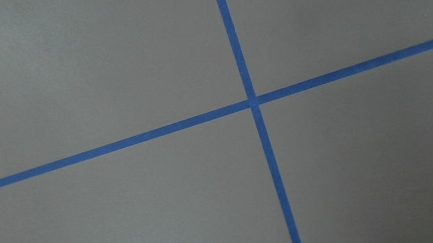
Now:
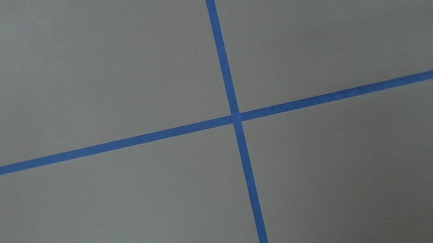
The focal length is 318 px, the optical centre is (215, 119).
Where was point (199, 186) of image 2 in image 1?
[222, 173]
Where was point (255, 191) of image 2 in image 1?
[278, 174]
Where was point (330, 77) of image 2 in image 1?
[347, 50]
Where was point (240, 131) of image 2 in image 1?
[258, 115]
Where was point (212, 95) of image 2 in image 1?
[226, 80]
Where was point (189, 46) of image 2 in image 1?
[199, 33]
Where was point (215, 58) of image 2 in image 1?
[226, 43]
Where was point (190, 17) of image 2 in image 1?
[197, 4]
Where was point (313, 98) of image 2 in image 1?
[331, 74]
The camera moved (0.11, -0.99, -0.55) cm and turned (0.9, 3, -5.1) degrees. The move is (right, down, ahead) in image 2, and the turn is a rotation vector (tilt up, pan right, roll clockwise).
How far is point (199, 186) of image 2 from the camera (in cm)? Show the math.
Same point in image 1: (222, 173)
Lens distortion: small
With the camera's turn undone = (222, 173) rotated by (-0.9, -3, 5.1) degrees = (200, 178)
Parallax in y = 178 - 186 = -8 px, too small to triangulate
Estimated depth ~ 37.2 cm
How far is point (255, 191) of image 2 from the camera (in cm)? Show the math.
Same point in image 1: (278, 174)
Lens distortion: small
With the camera's turn undone = (278, 174) rotated by (-0.9, -3, 5.1) degrees = (256, 183)
Parallax in y = 183 - 191 = -8 px, too small to triangulate
Estimated depth ~ 37.0 cm
